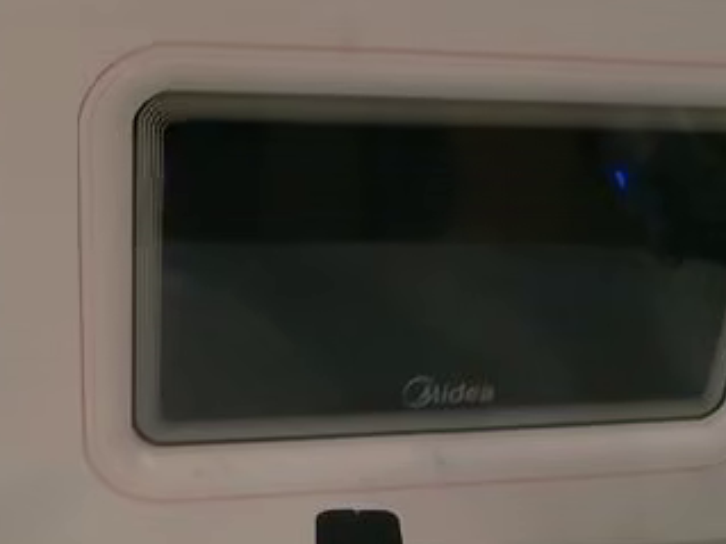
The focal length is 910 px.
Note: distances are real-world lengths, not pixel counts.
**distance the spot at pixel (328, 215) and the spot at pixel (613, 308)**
about 0.116 m

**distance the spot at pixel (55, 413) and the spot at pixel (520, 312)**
about 0.163 m

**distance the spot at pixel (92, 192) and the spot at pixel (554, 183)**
about 0.151 m

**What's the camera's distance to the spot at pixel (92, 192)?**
about 0.263 m

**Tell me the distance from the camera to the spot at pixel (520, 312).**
about 0.328 m

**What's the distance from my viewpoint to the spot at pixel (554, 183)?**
about 0.307 m

